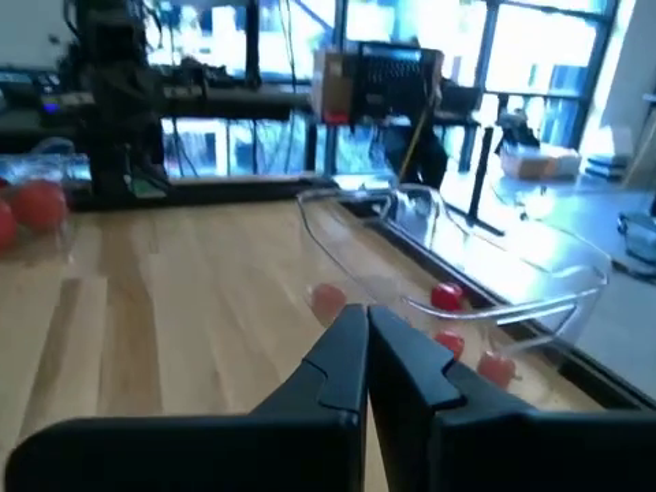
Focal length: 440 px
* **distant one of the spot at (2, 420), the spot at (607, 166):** The spot at (607, 166)
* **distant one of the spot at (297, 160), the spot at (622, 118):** The spot at (622, 118)
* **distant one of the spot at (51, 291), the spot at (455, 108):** The spot at (455, 108)
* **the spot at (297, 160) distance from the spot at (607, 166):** 12.7 feet
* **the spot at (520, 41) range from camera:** 14.9 feet
